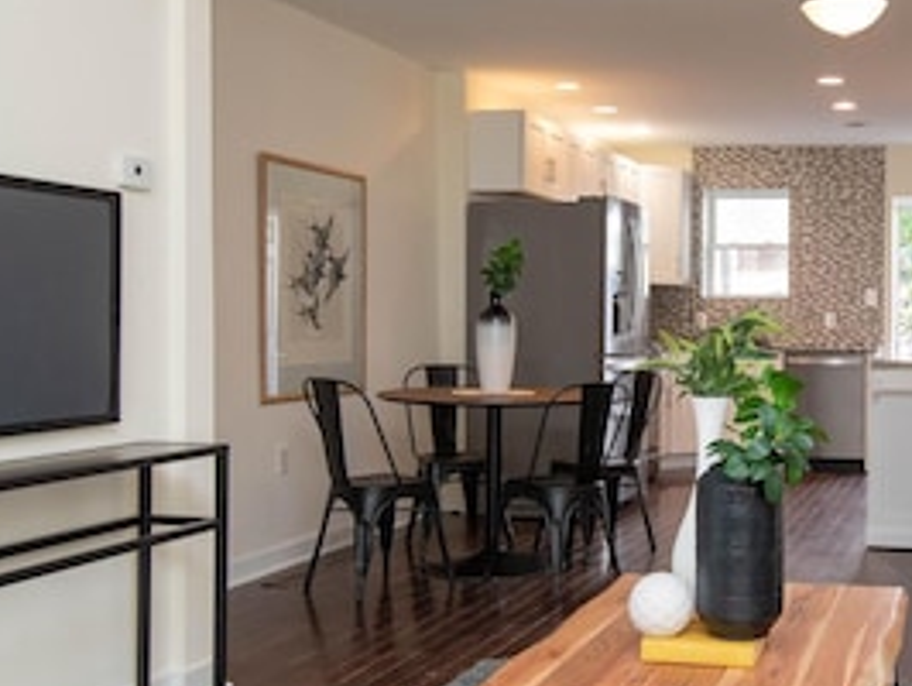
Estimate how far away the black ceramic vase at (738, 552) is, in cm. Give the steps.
Edges: (721, 466), (718, 637)
Actual size ≈ 33.6 cm
Apparent size = √((721 − 718)² + (637 − 466)²) = 171 px
Focal length ≈ 1330 px
Distance = focal length × actual size / apparent size = 1330 × 33.6 / 171 = 261.3 cm
